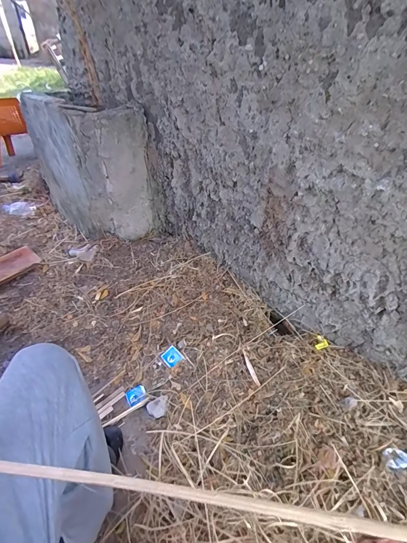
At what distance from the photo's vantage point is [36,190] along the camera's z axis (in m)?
1.934

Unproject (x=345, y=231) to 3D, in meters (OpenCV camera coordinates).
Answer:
(0.390, -0.110, 0.827)

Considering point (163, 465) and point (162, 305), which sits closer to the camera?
point (163, 465)

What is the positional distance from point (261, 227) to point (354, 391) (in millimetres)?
582

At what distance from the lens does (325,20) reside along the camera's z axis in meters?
0.649

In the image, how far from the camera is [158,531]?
2.204 feet

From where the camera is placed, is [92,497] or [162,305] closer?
[92,497]

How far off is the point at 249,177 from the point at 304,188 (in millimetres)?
203

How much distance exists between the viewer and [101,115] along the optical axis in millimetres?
1160

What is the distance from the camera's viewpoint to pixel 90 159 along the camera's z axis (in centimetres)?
124.0

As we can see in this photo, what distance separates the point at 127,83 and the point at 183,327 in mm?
1011

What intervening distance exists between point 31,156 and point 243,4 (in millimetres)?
2081

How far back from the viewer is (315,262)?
938mm

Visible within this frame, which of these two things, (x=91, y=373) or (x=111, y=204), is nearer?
(x=91, y=373)

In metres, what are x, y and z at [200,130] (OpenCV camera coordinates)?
(-0.012, -0.486, 1.043)

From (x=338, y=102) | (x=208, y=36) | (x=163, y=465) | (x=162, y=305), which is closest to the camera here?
(x=338, y=102)

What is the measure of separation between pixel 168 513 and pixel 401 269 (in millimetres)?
811

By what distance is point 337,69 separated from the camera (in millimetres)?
676

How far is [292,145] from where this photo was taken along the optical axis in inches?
32.44

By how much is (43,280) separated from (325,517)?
137.8 centimetres

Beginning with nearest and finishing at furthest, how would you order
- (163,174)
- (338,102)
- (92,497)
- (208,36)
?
1. (92,497)
2. (338,102)
3. (208,36)
4. (163,174)

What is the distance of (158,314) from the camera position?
3.741 ft

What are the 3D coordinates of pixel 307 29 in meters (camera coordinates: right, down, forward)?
(0.234, -0.544, 0.680)
